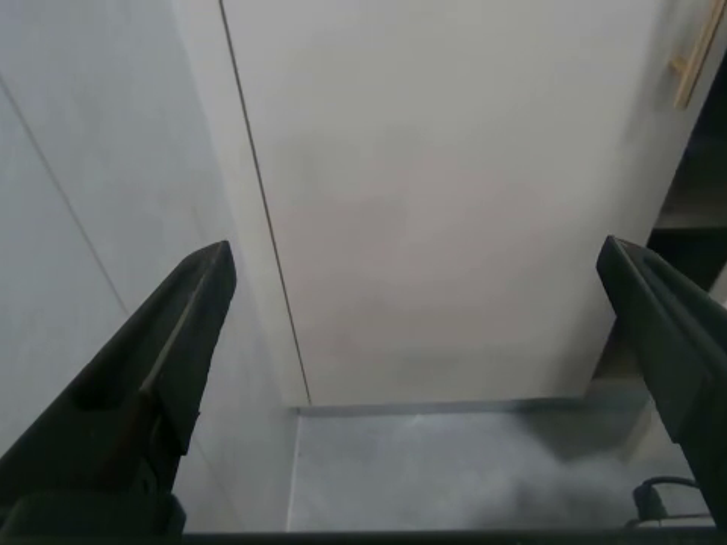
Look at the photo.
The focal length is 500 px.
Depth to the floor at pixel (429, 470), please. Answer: ~71.9 cm.
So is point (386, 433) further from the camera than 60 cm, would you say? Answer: Yes.
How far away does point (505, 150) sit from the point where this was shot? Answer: ~44.6 cm.
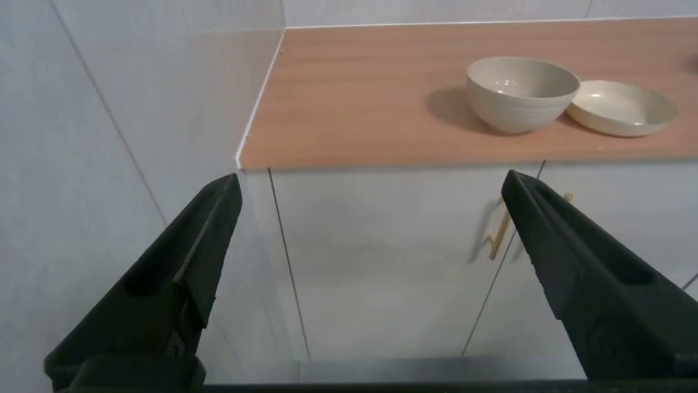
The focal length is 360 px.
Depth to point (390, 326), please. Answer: ~78.7 cm.
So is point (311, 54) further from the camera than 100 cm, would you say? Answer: No.
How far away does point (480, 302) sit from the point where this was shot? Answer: ~70.4 cm.
